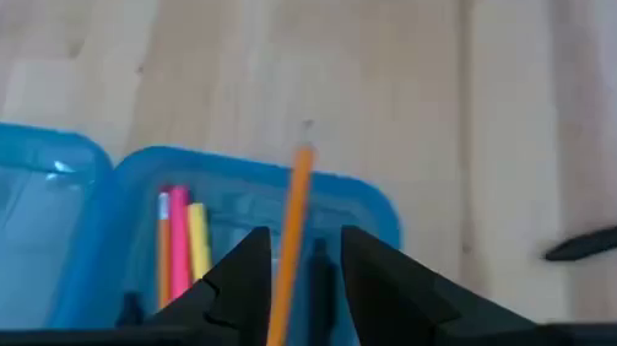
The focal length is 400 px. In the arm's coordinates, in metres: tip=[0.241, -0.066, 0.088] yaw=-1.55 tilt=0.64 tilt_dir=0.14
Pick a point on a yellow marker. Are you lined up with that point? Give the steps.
Yellow marker: pixel (196, 219)
Where the gripper would land, going straight down: (302, 259)
Offset right in the image ≈ -0.052 m
Offset up in the image ≈ 0.019 m
Image right, in the arm's axes = (cos(yaw), sin(yaw)) = (cos(-1.55), sin(-1.55)) = (0.021, -1.000)
Image up, in the arm's axes = (-sin(yaw), cos(yaw)) = (1.000, 0.021)
Move = offset right × image right + offset up × image up = -0.052 × (0.021, -1.000) + 0.019 × (1.000, 0.021) = (0.018, 0.052) m
New position = tip + move = (0.241, -0.066) + (0.018, 0.052) = (0.259, -0.014) m
Distance to move = √(0.018² + 0.052²) = 0.055 m
Lined up (within 0.02 m)? 0.055 ≥ 0.02, so no
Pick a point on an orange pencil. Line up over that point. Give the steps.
Orange pencil: pixel (164, 225)
Where the gripper would land, going straight down: (302, 259)
Offset right in the image ≈ -0.068 m
Offset up in the image ≈ 0.016 m
Image right, in the arm's axes = (cos(yaw), sin(yaw)) = (cos(-1.55), sin(-1.55)) = (0.021, -1.000)
Image up, in the arm's axes = (-sin(yaw), cos(yaw)) = (1.000, 0.021)
Move = offset right × image right + offset up × image up = -0.068 × (0.021, -1.000) + 0.016 × (1.000, 0.021) = (0.015, 0.068) m
New position = tip + move = (0.241, -0.066) + (0.015, 0.068) = (0.256, 0.002) m
Distance to move = √(0.015² + 0.068²) = 0.070 m
Lined up before the move (within 0.02 m)? 0.070 ≥ 0.02, so no
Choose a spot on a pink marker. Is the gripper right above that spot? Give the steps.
Pink marker: pixel (180, 244)
Where the gripper would land, going straight down: (302, 259)
Offset right in the image ≈ -0.059 m
Offset up in the image ≈ 0.007 m
Image right, in the arm's axes = (cos(yaw), sin(yaw)) = (cos(-1.55), sin(-1.55)) = (0.021, -1.000)
Image up, in the arm's axes = (-sin(yaw), cos(yaw)) = (1.000, 0.021)
Move = offset right × image right + offset up × image up = -0.059 × (0.021, -1.000) + 0.007 × (1.000, 0.021) = (0.006, 0.059) m
New position = tip + move = (0.241, -0.066) + (0.006, 0.059) = (0.247, -0.007) m
Distance to move = √(0.006² + 0.059²) = 0.059 m
Lined up (within 0.02 m)? 0.059 ≥ 0.02, so no
